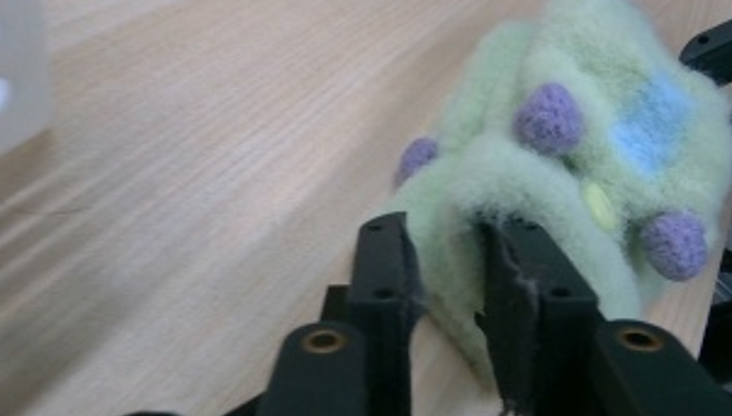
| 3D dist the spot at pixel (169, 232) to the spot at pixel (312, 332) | 6.3 cm. |
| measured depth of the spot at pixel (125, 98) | 13.1 cm. |
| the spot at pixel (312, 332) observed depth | 7.1 cm. |
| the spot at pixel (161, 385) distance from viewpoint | 10.5 cm. |
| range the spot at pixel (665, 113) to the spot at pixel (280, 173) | 9.1 cm. |
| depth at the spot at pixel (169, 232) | 12.0 cm. |
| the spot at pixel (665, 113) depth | 10.8 cm. |
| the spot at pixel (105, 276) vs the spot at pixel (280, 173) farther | The spot at pixel (280, 173). |
